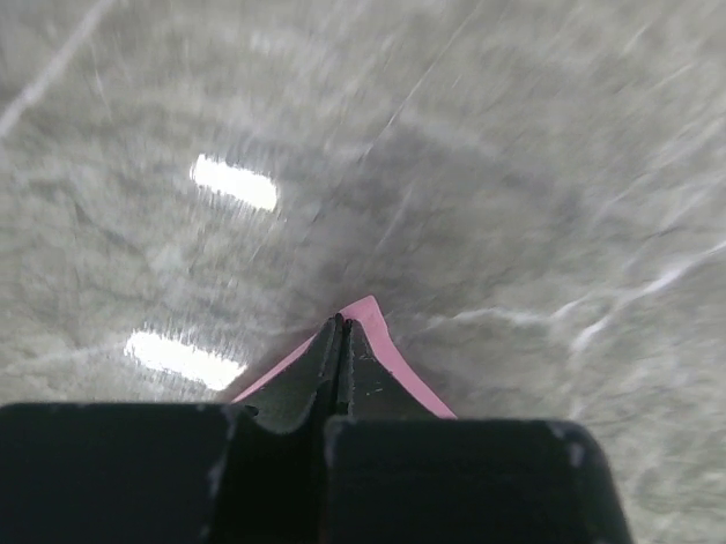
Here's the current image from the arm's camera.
Query: What's the straight distance from the point at column 669, row 373 over to the point at column 357, row 173? I need it in centimeters. Leave out the unit.
Result: 16.0
Query: Looking at this photo, what's the depth of the point at column 449, row 61? I need it in centimeters. Leave out the unit.
Result: 16.6
Query: Who's closer to the camera, the point at column 669, row 373 or the point at column 176, row 206?
Result: point at column 176, row 206
Query: Which of these two is further from the camera: the point at column 508, row 60, the point at column 237, row 436?
Result: point at column 508, row 60
Query: From where this photo was taken, how far away is the point at column 357, row 173? I need it in centimeters. Leave out the unit.
Result: 16.8
